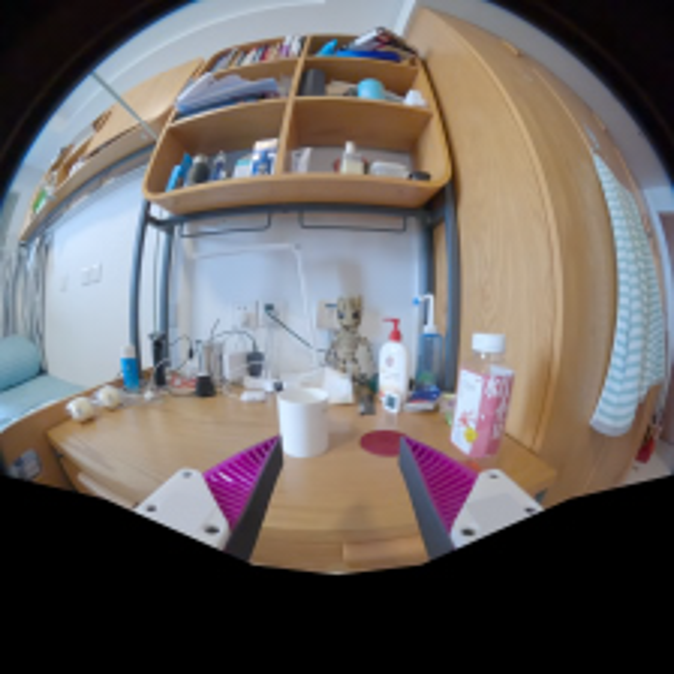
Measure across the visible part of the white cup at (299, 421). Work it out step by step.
True size ≈ 6.2 cm
Endpoints: (281, 421), (326, 421)
Size in the image = 326 − 281 = 45 px
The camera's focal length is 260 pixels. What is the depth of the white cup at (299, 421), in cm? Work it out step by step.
Depth = focal length × true size / size in the image = 260 × 6.2 / 45 = 35.8 cm
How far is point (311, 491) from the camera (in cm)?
27.0
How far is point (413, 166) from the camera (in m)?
0.722
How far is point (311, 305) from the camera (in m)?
0.775
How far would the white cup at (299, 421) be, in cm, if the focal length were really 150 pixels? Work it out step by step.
Depth = focal length × true size / size in the image = 150 × 6.2 / 45 = 20.7 cm
